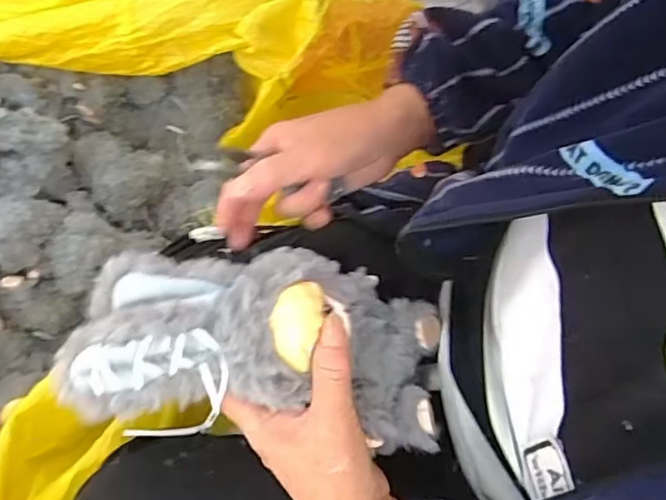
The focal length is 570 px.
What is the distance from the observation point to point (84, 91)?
0.759 metres

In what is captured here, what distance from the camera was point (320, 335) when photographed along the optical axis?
316mm

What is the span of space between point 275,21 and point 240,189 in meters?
0.360

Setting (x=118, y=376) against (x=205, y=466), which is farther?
(x=205, y=466)

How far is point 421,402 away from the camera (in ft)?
1.149

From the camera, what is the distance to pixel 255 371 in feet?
0.995

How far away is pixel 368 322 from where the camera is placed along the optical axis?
0.367 meters

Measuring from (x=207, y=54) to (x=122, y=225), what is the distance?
280mm

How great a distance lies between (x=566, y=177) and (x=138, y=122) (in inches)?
28.64

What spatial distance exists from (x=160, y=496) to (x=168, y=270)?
0.128 m

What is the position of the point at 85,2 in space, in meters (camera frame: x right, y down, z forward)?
(-0.298, -0.297, 0.648)

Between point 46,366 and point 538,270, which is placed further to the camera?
point 46,366

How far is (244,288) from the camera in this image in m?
0.311

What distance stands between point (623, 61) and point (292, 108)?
1.731ft

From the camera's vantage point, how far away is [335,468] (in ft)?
0.989

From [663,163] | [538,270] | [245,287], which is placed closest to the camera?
[663,163]

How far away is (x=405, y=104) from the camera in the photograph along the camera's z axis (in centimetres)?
36.6

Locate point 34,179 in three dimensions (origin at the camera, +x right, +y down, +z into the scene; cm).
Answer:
(-38.2, -9.0, 70.3)

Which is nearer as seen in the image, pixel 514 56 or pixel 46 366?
pixel 514 56

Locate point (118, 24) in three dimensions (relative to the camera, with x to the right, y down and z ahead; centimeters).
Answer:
(-25.4, -26.6, 63.9)

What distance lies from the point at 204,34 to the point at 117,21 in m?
0.103

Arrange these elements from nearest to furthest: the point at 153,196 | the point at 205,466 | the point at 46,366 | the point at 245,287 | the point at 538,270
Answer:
the point at 538,270 → the point at 245,287 → the point at 205,466 → the point at 46,366 → the point at 153,196

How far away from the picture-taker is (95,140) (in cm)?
78.6
